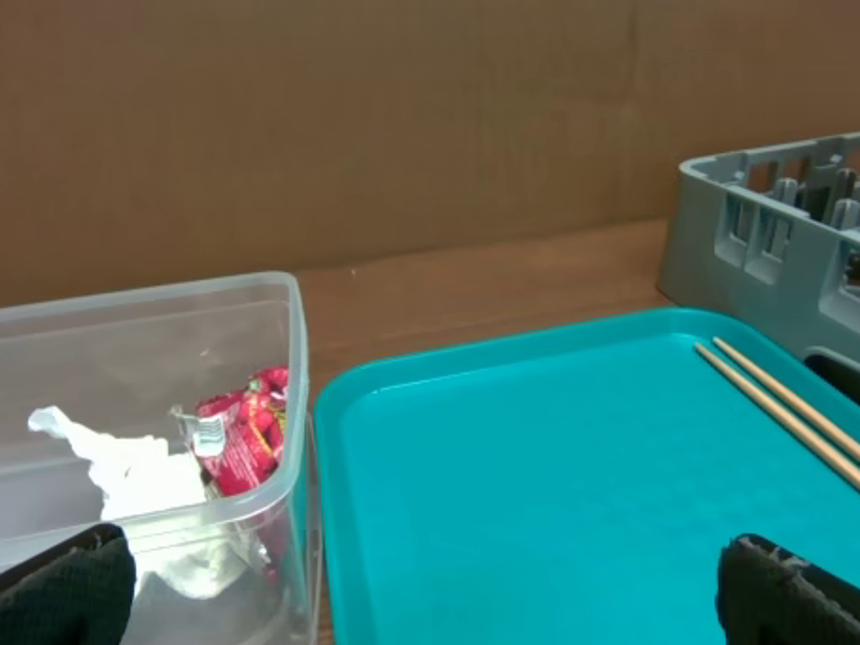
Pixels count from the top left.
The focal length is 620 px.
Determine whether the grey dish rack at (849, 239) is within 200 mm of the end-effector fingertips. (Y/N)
N

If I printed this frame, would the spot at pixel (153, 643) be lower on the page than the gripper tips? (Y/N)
Y

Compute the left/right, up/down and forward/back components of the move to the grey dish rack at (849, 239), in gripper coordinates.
right: 234 mm, down: 26 mm, forward: 260 mm

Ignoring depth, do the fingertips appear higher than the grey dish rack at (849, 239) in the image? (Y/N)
N

